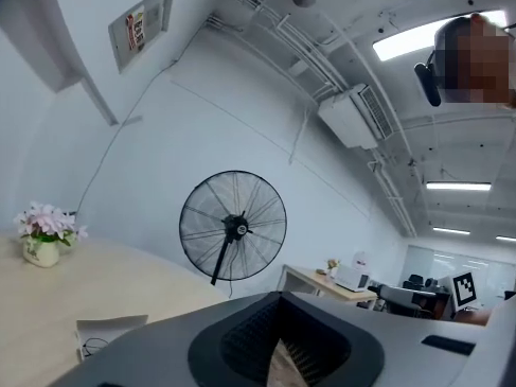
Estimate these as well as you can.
Work out how far the fan is from the camera's viewpoint. Answer in a sentence.
It's about 110.5 centimeters away.

Let's figure out how wide the fan is. Answer in a sentence.
I'd put it at 79.3 centimeters.

